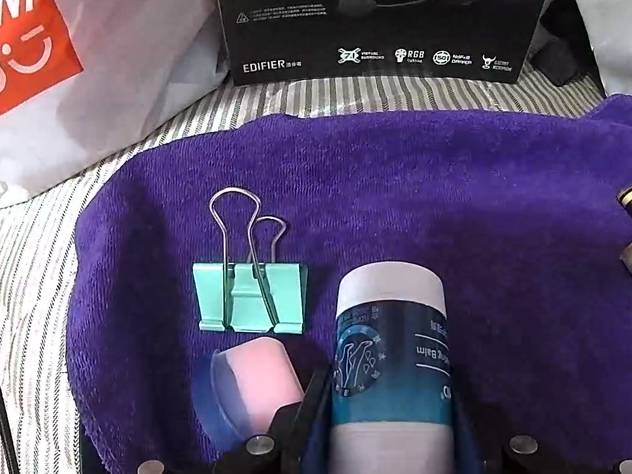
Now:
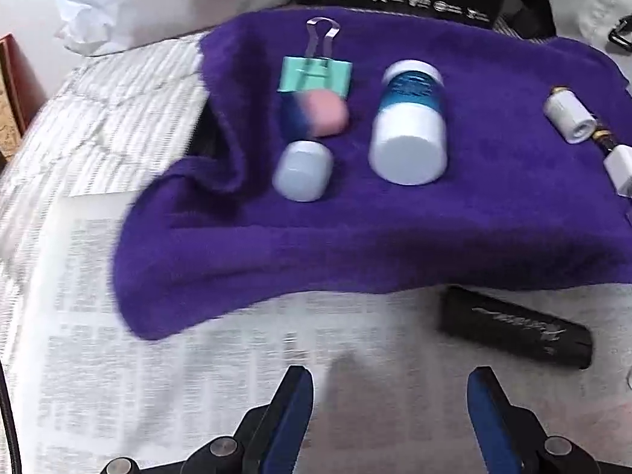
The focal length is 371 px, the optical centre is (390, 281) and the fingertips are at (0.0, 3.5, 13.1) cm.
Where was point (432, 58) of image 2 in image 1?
[439, 183]
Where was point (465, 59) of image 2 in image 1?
[490, 169]
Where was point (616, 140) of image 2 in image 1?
out of view
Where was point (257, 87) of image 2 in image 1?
[165, 320]
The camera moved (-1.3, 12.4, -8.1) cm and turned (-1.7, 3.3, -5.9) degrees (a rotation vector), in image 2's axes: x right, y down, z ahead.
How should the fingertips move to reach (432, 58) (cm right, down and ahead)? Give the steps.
Same point in image 1: (439, 183)
Lens distortion: too large to triangulate
Depth by eye ≈ 25.1 cm
Right of the camera ≈ 3.3 cm
Down from the camera ≈ -17.4 cm
From the fingertips = (right, down, depth) − fingertips = (3.3, -17.4, 25.1) − (0.0, 3.5, 13.1) = (3.3, -20.9, 12.0) cm
Between the fingers? no
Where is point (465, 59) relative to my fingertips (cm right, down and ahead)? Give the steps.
Same point in image 1: (490, 169)
Lens distortion: too large to triangulate
Depth by eye ≈ 25.6 cm
Right of the camera ≈ 6.0 cm
Down from the camera ≈ -17.9 cm
From the fingertips = (right, down, depth) − fingertips = (6.0, -17.9, 25.6) − (0.0, 3.5, 13.1) = (6.0, -21.4, 12.5) cm
Between the fingers? no
